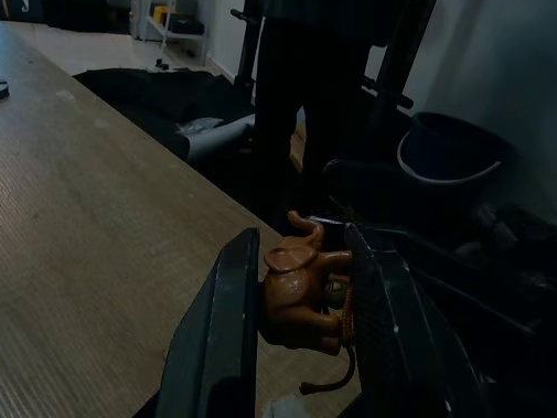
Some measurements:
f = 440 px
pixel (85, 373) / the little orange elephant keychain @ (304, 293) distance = 22.3 cm
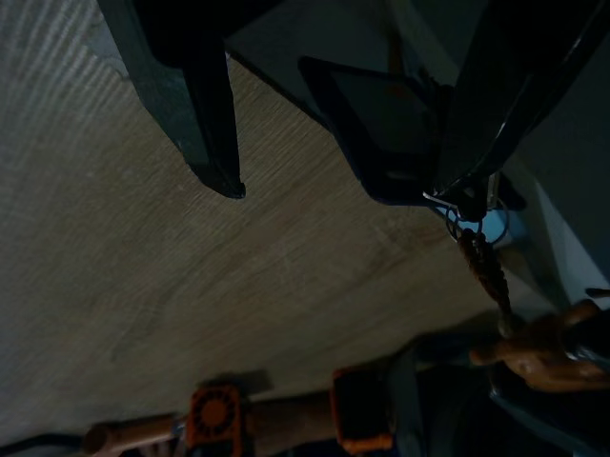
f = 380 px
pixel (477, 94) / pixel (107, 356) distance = 37.2 cm
